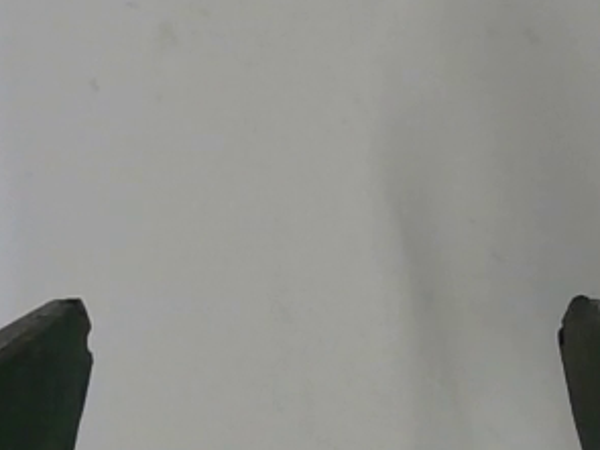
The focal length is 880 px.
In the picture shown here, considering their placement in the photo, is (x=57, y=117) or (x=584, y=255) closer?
(x=584, y=255)

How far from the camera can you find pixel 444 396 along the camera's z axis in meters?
0.27

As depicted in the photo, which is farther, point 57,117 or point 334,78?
point 57,117

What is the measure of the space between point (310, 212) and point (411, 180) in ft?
0.16

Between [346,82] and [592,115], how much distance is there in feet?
0.32

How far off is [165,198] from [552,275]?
0.630 feet

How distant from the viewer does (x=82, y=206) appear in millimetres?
436

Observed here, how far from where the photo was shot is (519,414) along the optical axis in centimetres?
24.9

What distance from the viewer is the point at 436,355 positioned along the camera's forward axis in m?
0.27

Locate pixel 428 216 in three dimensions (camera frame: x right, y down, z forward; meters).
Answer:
(0.041, -0.003, 0.278)

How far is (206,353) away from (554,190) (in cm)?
16.7

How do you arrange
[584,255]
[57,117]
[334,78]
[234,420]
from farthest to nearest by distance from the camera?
1. [57,117]
2. [234,420]
3. [334,78]
4. [584,255]

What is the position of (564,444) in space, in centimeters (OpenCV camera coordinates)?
(7.3, 6.0, 23.8)

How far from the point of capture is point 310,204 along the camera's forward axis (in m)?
0.32

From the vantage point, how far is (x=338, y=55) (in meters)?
0.31

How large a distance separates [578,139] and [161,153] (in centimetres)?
20.3

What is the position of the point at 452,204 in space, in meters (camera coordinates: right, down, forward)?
(0.048, -0.006, 0.272)

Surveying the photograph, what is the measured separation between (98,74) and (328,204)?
0.584ft

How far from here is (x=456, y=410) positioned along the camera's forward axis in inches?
10.46

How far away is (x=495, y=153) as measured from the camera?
261mm

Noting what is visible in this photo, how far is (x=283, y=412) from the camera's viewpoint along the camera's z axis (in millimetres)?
321

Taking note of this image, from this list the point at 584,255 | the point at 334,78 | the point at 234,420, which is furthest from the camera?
the point at 234,420
